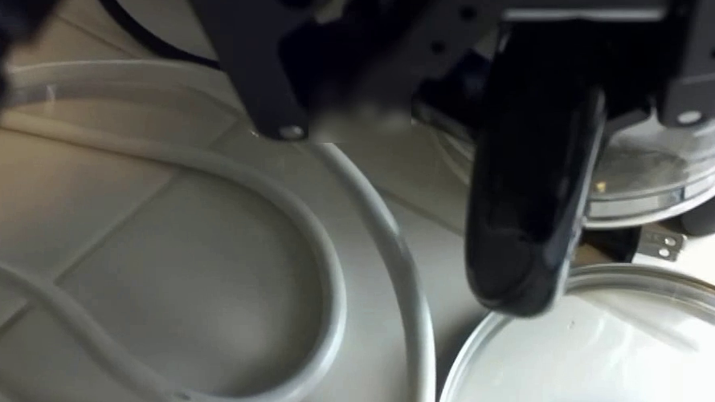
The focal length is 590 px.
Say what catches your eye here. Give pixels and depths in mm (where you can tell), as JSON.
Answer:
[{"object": "glass lid", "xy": [581, 376]}, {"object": "tiled counter", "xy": [218, 311], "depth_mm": 314}]

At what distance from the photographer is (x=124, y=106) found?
1.304ft

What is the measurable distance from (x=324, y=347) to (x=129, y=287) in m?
0.114

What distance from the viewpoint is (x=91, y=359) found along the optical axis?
300 mm

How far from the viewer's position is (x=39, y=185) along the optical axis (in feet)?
1.190

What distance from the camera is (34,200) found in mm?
357

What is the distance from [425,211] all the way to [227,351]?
0.436 ft

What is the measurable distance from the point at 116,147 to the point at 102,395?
0.508 feet

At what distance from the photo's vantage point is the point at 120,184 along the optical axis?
36.3cm

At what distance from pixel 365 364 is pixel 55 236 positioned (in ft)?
0.630

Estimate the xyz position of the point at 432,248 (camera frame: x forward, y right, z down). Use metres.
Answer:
(0.327, 0.042, 0.027)

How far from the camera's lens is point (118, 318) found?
0.313m

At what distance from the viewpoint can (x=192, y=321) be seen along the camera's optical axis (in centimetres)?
31.1

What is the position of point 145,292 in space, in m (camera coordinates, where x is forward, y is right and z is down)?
(0.321, -0.113, 0.049)

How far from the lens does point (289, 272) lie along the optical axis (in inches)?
12.78
